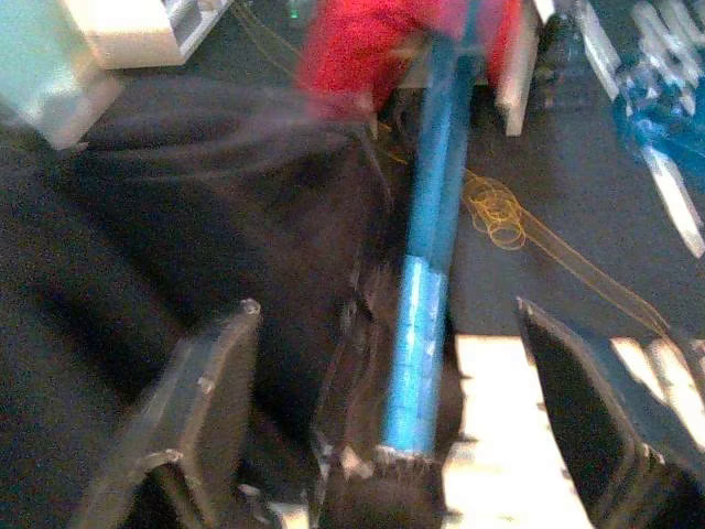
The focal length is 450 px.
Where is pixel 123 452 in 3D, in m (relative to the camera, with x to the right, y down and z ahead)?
(-0.034, 0.029, 0.067)

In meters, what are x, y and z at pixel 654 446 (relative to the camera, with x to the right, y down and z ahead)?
(0.045, 0.028, 0.066)

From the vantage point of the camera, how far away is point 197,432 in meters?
0.070

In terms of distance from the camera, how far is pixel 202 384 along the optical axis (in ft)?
0.251

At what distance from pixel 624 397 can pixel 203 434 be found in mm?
69

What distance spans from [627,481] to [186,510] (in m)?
0.068

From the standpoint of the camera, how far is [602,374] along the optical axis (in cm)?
7.9

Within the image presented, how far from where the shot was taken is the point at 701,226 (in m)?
0.984

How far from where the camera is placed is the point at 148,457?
2.58 inches

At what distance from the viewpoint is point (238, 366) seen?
88 millimetres

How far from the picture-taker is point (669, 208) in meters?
1.025

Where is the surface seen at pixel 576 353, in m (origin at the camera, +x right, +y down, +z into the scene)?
(0.044, 0.019, 0.087)

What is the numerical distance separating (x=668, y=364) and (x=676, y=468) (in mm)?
991

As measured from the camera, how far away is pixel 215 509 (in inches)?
2.89

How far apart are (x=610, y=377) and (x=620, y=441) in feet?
0.037

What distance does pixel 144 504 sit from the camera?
0.211 ft

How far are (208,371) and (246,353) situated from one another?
0.052ft
